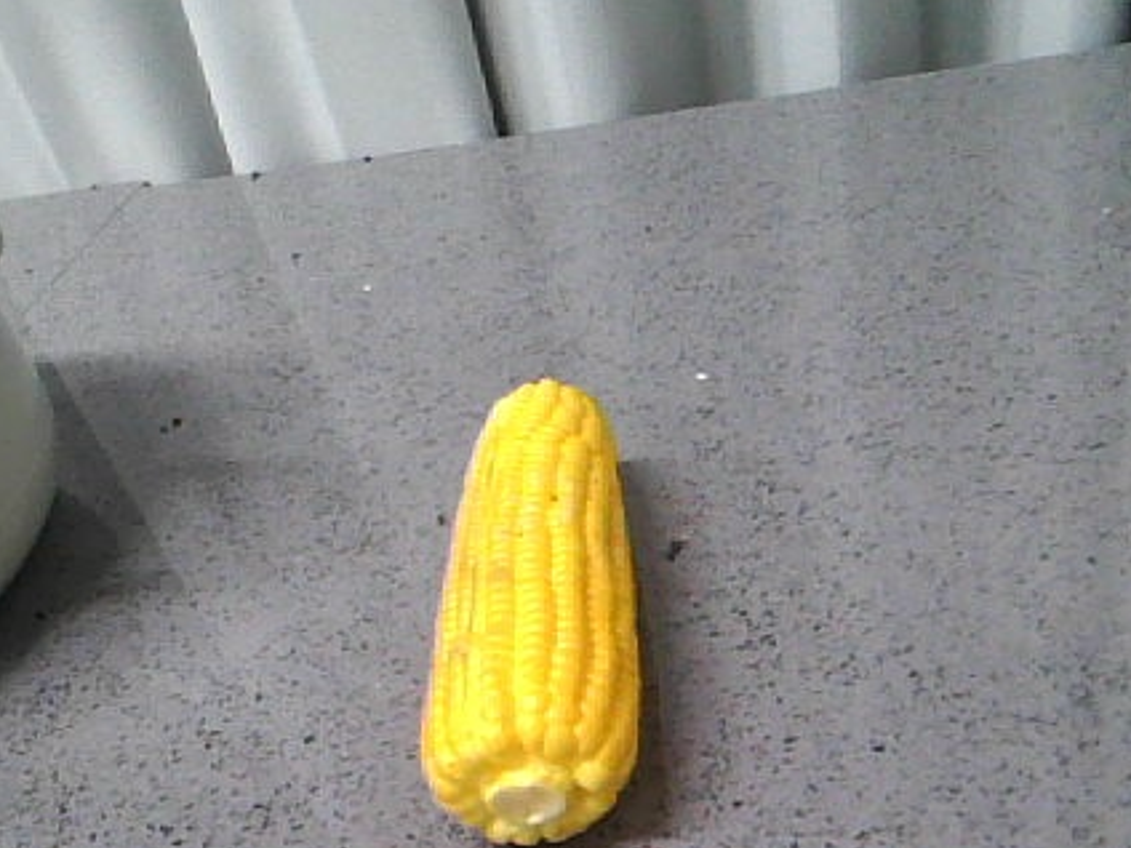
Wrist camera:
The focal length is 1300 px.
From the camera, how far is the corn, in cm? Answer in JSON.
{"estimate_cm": 30.3}
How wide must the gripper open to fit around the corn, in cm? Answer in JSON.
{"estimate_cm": 4.9}
